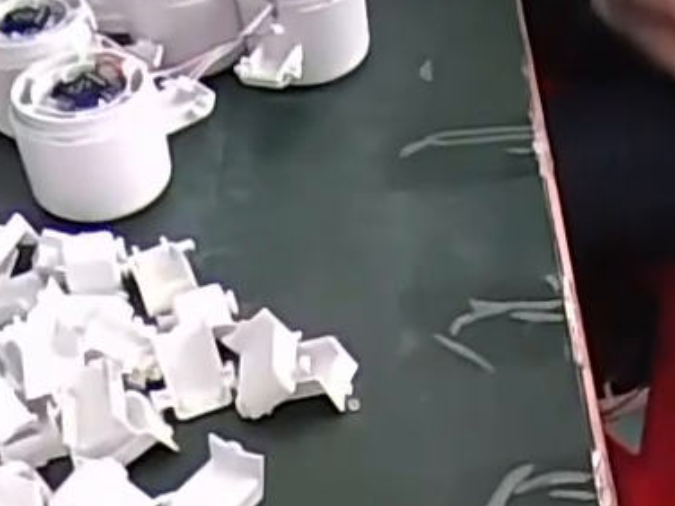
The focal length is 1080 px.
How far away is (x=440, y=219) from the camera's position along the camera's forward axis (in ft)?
1.452

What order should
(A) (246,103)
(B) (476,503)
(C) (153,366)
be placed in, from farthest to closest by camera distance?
(A) (246,103)
(C) (153,366)
(B) (476,503)

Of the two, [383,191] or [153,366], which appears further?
[383,191]

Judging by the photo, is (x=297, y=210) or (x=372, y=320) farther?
(x=297, y=210)

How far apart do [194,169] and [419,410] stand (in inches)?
6.56

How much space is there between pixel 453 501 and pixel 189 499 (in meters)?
0.083

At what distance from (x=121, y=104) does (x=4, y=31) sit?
0.291 feet

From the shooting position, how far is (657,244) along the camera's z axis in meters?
0.815

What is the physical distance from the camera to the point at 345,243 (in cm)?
43.5

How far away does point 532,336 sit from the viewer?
1.263ft

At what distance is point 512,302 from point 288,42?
17.0cm

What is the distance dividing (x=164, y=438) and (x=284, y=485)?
4.6cm

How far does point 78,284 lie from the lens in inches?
16.20

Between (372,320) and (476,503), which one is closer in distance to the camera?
(476,503)

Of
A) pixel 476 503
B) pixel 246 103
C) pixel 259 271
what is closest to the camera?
pixel 476 503

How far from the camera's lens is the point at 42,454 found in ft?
1.204

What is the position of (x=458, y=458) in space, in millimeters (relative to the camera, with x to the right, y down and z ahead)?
(40, 68, 355)

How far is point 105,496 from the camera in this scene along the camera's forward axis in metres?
0.342

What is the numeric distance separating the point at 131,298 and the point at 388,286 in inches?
3.82

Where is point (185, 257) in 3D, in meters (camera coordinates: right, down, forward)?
(-0.059, 0.002, 0.425)

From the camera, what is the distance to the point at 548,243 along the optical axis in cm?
41.8

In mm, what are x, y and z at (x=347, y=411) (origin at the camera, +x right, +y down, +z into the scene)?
(3, 55, 372)

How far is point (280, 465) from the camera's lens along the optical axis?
35.7 cm
